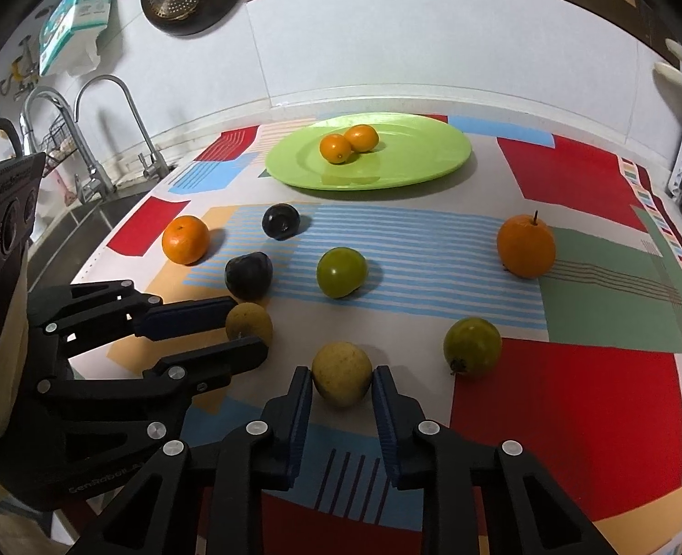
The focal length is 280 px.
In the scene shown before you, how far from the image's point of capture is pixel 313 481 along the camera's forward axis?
9.8 centimetres

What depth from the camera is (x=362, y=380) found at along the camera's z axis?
0.357ft

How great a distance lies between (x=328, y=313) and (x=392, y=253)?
0.197 ft

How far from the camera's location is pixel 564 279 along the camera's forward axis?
14.6 cm

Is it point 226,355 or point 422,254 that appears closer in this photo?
point 226,355

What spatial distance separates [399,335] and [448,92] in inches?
14.06

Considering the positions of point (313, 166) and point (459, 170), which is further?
point (313, 166)

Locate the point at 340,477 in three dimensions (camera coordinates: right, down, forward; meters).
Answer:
(0.000, 0.084, 0.098)

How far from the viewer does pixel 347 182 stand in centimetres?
22.8

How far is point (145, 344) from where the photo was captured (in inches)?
6.40

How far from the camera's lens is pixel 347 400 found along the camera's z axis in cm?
10.8

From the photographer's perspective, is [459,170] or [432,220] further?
[459,170]

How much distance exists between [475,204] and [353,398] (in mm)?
183

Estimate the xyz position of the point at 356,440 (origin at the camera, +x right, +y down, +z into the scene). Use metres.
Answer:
(0.007, 0.071, 0.109)

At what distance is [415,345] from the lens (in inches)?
5.38

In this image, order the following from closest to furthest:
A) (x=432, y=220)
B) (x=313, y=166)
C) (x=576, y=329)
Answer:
1. (x=576, y=329)
2. (x=432, y=220)
3. (x=313, y=166)

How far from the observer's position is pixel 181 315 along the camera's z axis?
0.13m

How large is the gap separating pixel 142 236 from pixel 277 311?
0.23 metres

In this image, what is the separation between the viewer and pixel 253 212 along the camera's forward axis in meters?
0.25

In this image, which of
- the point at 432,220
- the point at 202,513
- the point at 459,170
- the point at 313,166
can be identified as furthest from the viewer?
the point at 313,166

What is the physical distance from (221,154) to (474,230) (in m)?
0.38

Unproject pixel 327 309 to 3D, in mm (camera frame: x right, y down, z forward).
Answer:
(-8, 18, 160)

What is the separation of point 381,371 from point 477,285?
0.09m
